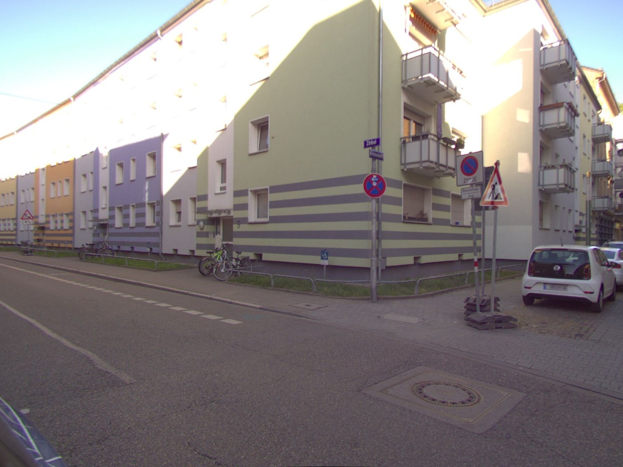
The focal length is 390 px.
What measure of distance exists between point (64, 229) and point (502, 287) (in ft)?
113

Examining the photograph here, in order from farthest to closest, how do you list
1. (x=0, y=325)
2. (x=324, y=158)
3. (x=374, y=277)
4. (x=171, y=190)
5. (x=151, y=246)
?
(x=151, y=246)
(x=171, y=190)
(x=324, y=158)
(x=374, y=277)
(x=0, y=325)

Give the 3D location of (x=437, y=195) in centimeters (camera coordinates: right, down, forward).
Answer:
(497, -145, 1507)

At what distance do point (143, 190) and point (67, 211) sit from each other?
14.6 metres

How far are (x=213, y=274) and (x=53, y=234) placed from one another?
28.7 meters

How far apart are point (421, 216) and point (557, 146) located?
38.8 feet

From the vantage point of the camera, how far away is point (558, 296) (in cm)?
855

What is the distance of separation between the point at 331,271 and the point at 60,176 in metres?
31.4

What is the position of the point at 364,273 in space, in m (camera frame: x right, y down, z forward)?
(1.65, 1.21, 11.98)

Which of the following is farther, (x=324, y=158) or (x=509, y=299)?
(x=324, y=158)

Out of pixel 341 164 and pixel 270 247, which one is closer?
pixel 341 164

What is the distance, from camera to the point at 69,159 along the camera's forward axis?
33955 mm

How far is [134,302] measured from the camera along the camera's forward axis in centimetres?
1012

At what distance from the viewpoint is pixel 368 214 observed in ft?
38.5

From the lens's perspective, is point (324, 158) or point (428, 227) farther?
point (428, 227)

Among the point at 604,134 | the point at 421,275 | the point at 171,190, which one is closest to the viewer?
the point at 421,275

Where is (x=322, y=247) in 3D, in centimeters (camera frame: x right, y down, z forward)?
(37, 45, 1300)

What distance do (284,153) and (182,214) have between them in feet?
25.6

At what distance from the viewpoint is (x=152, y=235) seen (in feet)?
72.3

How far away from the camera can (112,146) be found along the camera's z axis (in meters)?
26.5

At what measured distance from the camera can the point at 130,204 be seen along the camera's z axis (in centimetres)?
2422

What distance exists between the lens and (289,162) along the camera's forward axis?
1423cm

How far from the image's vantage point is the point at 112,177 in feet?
86.6
